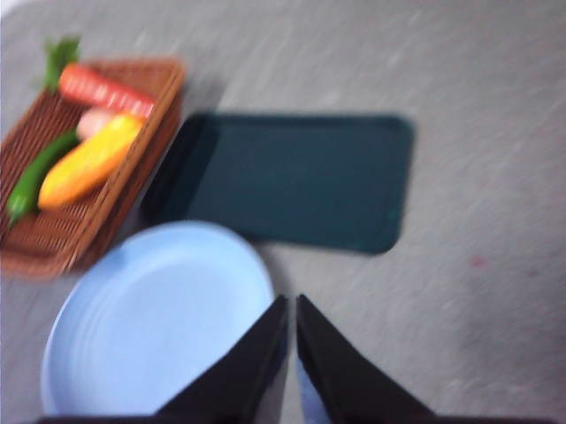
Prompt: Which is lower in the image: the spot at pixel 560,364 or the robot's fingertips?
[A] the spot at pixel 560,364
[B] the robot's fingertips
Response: [A] the spot at pixel 560,364

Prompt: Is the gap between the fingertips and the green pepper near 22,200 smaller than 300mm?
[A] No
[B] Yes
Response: [A] No

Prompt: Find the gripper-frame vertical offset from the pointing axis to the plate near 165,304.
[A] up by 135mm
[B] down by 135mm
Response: [B] down by 135mm

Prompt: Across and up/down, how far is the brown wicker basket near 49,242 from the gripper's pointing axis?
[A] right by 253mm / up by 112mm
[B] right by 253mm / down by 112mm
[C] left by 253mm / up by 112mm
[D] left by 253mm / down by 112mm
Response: [D] left by 253mm / down by 112mm

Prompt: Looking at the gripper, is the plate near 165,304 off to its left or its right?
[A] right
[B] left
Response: [B] left

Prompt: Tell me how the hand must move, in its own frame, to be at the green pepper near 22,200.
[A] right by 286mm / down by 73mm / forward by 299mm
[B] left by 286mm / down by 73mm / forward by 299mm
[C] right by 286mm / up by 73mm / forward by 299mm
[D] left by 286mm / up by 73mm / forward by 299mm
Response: [B] left by 286mm / down by 73mm / forward by 299mm

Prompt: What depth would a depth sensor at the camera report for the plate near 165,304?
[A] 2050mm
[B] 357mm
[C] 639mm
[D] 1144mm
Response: [B] 357mm

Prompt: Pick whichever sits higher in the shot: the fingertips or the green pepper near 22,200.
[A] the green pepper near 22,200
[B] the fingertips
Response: [A] the green pepper near 22,200

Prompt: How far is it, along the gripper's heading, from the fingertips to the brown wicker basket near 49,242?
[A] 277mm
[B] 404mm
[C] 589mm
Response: [A] 277mm

